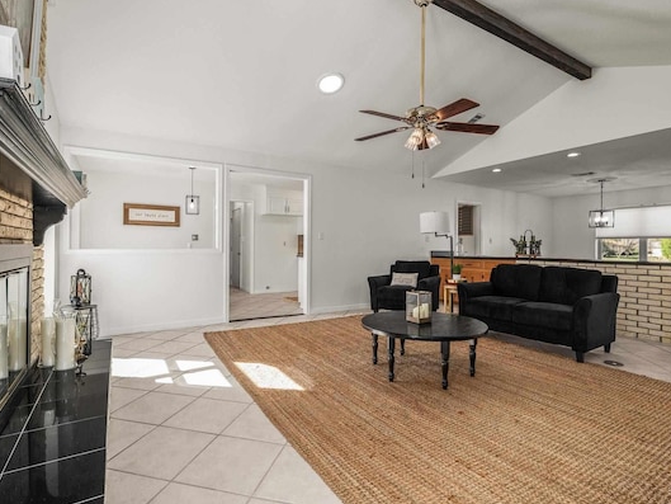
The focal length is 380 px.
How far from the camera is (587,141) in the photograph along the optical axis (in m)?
4.70

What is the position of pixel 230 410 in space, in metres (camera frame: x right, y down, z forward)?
(-0.67, 1.00, 2.43)

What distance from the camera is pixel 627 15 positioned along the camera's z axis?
311cm

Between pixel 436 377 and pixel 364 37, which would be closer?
pixel 436 377

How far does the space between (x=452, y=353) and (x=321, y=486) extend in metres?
2.28

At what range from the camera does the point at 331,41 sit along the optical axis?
357cm

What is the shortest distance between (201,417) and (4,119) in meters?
1.98

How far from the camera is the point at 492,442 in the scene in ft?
6.67

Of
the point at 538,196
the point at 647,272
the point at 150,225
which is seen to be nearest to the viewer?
the point at 647,272

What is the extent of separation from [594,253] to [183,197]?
9.15 meters

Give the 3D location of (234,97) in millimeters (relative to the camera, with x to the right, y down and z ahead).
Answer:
(-1091, -1661, 4091)

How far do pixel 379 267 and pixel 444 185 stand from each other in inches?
84.6

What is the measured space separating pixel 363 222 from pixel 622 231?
6275 millimetres

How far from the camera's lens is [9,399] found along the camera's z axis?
175 centimetres

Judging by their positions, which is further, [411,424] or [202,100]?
[202,100]

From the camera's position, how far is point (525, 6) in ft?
10.9

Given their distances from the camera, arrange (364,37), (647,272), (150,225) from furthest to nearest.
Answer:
(150,225) > (647,272) > (364,37)

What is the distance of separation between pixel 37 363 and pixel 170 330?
2275mm

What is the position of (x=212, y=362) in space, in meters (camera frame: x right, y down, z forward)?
(-1.09, 0.98, 3.40)

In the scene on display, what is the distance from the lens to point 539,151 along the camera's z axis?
5248 millimetres

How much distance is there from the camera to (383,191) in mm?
6498

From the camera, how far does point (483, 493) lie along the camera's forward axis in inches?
63.9
